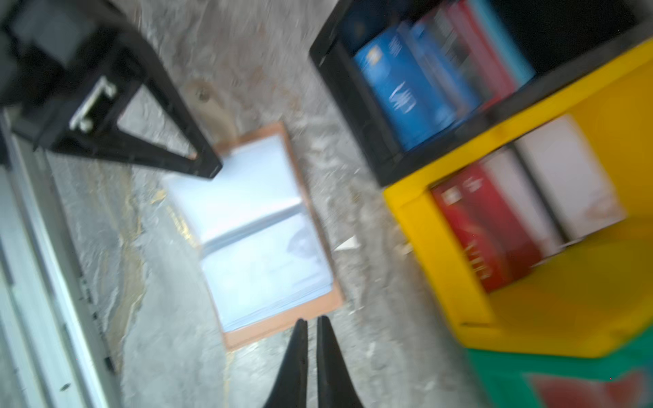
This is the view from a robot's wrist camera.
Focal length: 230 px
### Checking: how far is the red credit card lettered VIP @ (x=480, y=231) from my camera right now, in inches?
7.4 inches

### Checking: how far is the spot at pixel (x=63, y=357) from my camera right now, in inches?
7.6 inches

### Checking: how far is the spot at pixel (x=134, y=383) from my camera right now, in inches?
7.5 inches

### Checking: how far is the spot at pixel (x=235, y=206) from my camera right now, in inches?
7.7 inches

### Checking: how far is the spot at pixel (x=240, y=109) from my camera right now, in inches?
8.5 inches

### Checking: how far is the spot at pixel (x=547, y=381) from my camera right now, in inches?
5.6 inches

